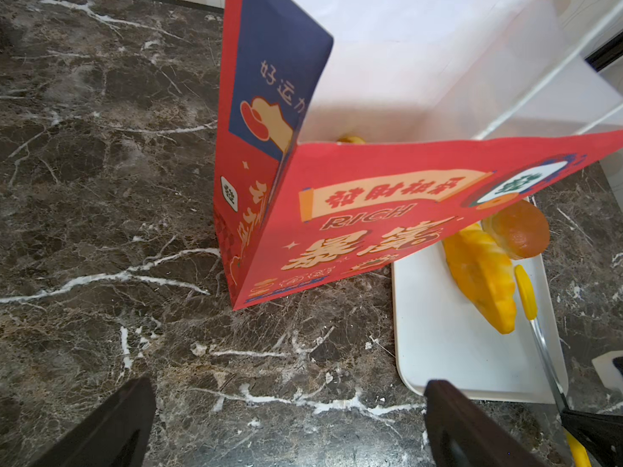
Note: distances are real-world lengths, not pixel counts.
The point at <127, 10> and the point at <210, 249> sit about 14 in from each other.
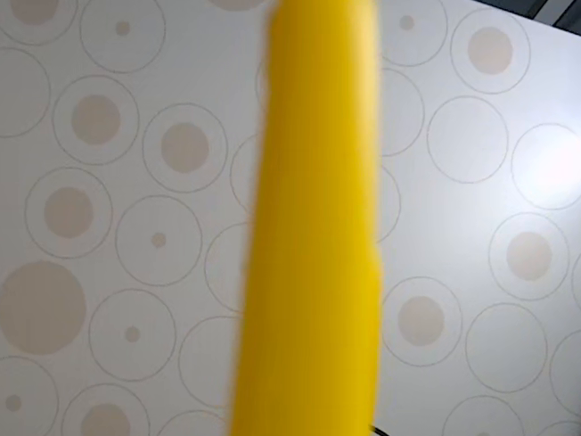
The point at <328, 295> and the point at <552, 55> sit about 33 in from each other.
